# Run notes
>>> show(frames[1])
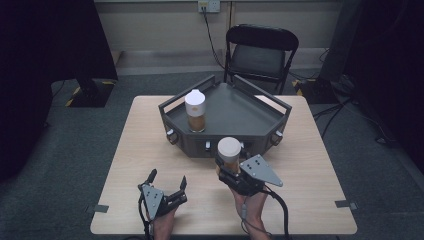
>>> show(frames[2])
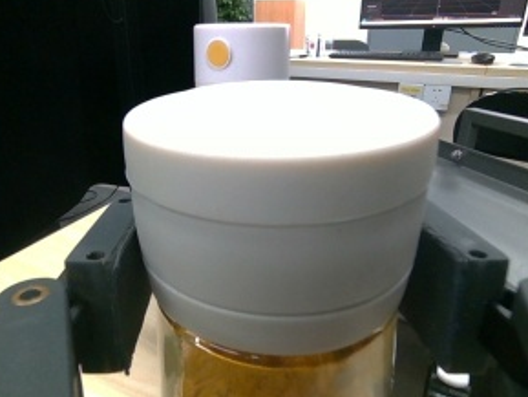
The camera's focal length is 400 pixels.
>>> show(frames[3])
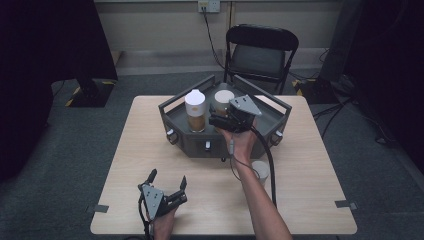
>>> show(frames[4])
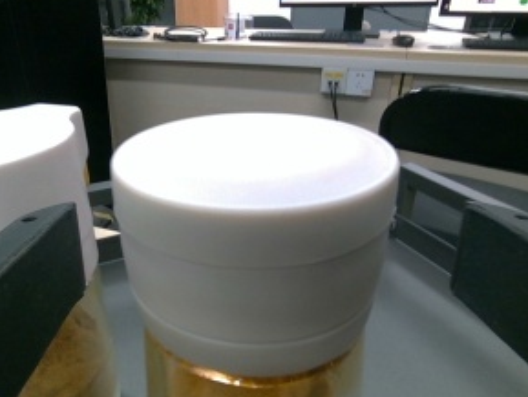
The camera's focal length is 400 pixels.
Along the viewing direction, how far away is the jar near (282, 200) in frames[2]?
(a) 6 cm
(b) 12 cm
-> a
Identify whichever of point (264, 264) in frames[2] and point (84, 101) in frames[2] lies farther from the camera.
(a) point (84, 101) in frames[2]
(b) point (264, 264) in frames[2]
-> a
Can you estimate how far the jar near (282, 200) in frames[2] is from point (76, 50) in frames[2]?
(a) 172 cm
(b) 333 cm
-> a
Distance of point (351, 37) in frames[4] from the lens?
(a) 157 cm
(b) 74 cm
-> a
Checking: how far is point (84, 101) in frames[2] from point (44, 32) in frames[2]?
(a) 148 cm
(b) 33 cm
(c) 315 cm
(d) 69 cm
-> b
